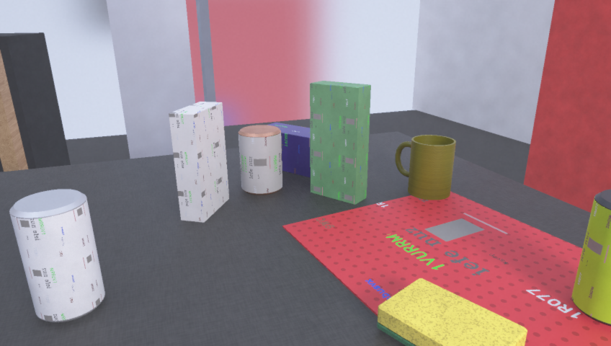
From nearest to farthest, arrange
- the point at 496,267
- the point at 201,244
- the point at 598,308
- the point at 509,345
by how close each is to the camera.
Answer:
the point at 509,345, the point at 598,308, the point at 496,267, the point at 201,244

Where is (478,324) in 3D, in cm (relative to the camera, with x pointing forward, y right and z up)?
(38.2, 15.4, -13.5)

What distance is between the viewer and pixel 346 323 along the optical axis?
0.428 meters

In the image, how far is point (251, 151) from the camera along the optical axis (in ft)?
2.362

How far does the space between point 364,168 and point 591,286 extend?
1.181ft

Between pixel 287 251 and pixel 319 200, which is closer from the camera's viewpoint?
pixel 287 251

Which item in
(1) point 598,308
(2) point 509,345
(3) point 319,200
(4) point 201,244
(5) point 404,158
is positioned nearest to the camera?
(2) point 509,345

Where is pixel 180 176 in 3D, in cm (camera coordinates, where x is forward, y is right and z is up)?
(63.0, -18.4, -0.5)

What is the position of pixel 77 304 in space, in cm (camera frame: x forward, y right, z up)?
(43.1, -22.9, -13.2)

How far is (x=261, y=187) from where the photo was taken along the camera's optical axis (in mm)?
739

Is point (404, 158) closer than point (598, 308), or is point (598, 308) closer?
point (598, 308)

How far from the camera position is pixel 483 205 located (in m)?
0.700

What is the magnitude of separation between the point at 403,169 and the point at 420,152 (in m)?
0.080

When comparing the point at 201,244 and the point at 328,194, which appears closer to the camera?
the point at 201,244

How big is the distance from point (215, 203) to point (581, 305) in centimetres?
49.7

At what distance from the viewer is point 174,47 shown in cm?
155.2

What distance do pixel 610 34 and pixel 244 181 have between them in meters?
1.328

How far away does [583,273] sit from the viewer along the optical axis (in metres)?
0.429

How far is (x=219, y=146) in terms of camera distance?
68.1 cm

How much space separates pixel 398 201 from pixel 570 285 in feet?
0.926

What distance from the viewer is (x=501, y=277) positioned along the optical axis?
0.497 m

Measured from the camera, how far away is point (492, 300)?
0.458 meters

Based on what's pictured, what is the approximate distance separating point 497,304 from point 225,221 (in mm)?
386
